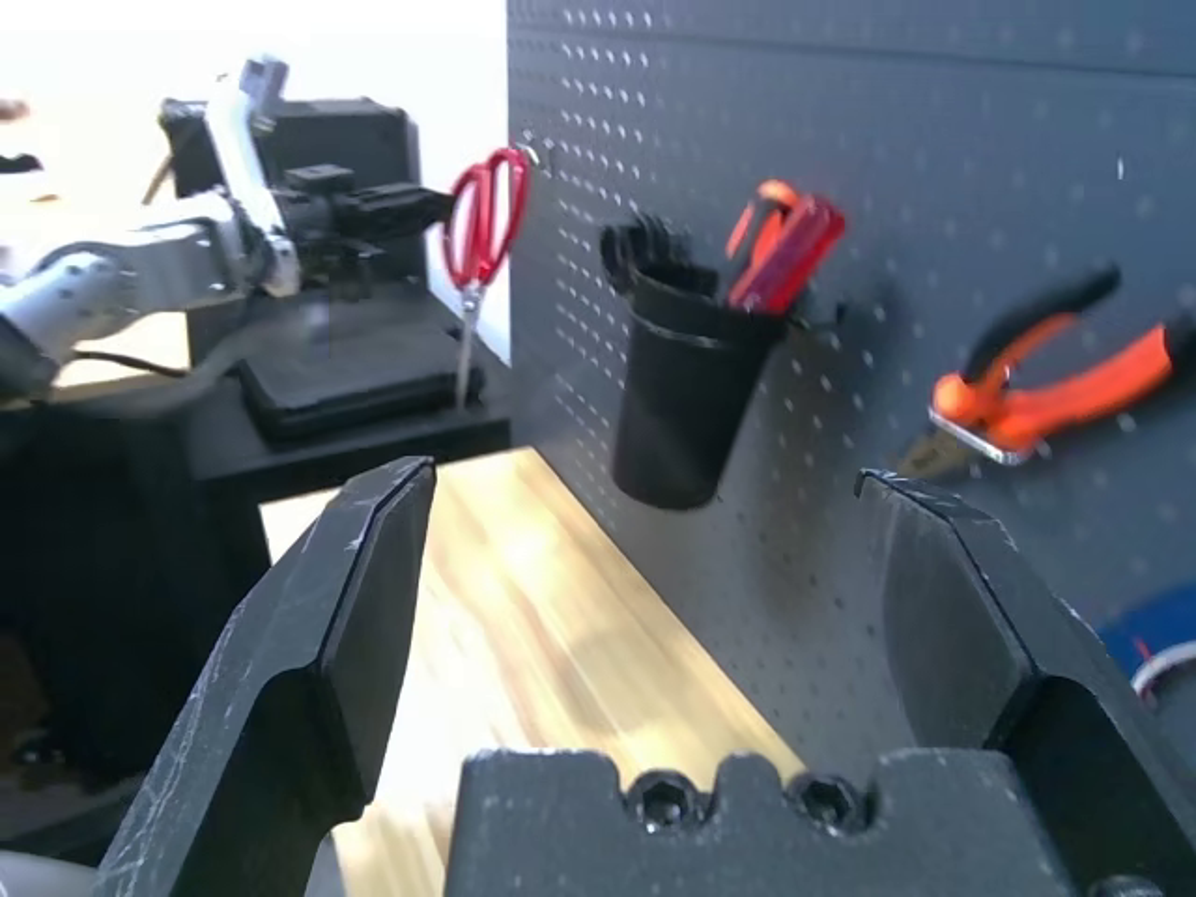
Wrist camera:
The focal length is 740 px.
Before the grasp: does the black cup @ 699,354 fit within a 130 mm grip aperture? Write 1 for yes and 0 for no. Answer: 1
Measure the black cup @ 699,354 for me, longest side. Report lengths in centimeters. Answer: ~12.9 cm
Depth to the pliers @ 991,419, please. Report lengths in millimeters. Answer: ~286 mm
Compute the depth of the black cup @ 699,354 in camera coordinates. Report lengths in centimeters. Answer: ~34.3 cm
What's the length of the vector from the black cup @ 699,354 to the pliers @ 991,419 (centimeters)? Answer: ~12.4 cm
